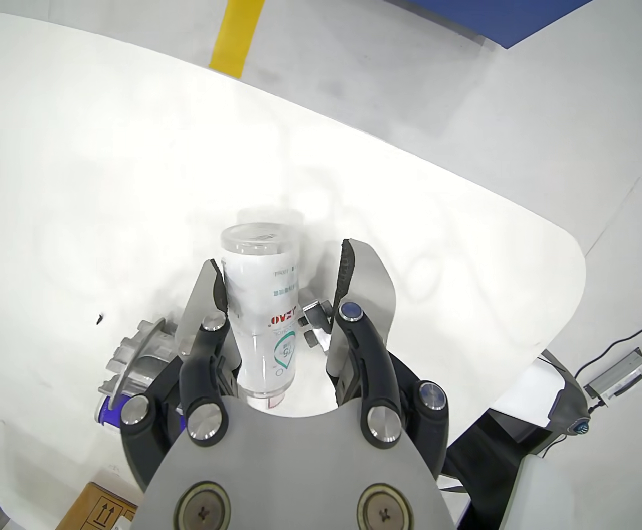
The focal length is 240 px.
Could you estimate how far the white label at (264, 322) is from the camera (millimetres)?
About 111 millimetres.
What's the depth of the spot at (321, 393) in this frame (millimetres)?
The camera is 181 millimetres from the spot at (321, 393).
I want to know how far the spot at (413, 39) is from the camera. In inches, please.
Its depth is about 24.9 inches.
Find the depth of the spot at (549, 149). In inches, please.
27.8 inches from the camera.
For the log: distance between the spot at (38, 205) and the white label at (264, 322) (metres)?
Close to 0.167 metres.
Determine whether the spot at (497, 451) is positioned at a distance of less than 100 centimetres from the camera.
yes
